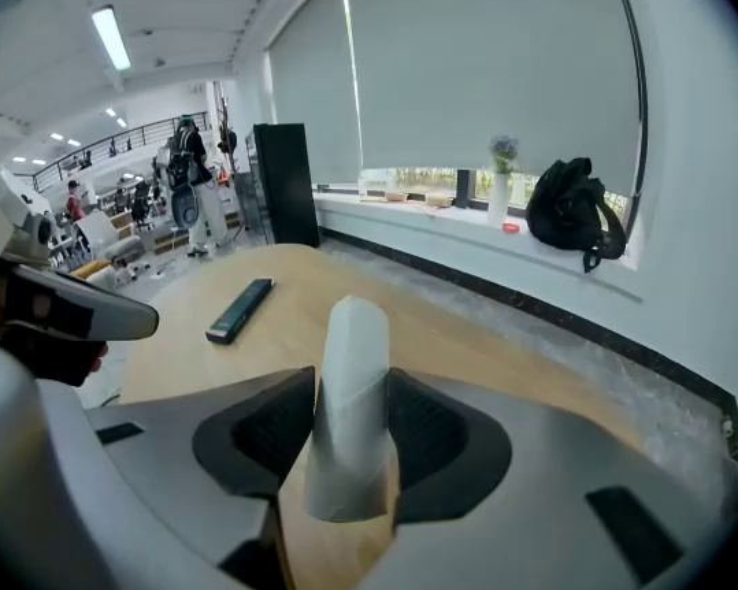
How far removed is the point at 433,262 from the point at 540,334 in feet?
2.235

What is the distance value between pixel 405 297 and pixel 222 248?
2419 mm

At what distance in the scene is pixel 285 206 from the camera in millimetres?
1406

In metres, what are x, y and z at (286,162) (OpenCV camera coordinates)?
(-0.599, -0.966, 1.255)

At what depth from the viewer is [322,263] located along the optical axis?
0.475m

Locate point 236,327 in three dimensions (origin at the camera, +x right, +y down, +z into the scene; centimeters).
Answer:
(-21.1, 5.7, 29.4)

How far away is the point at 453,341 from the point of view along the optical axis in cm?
26.5

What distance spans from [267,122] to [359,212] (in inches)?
86.20

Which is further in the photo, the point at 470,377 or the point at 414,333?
the point at 414,333

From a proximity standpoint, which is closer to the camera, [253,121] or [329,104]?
[329,104]

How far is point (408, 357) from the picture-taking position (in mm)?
251

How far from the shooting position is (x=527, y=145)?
679 millimetres

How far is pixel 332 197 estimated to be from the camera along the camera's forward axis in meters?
1.768

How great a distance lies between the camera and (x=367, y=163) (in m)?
1.418

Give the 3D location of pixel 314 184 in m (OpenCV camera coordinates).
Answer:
(-0.621, -1.263, 2.098)

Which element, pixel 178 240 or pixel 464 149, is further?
pixel 178 240

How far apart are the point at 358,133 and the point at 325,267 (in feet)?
4.851

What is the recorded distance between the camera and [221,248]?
197.7cm

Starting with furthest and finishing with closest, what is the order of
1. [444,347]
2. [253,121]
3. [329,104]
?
[253,121] → [329,104] → [444,347]

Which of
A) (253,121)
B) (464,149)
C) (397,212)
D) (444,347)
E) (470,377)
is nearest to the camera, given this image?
(470,377)

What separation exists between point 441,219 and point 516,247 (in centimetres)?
39.4

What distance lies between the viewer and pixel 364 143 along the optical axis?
4.373ft

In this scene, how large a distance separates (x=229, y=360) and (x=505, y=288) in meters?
1.115
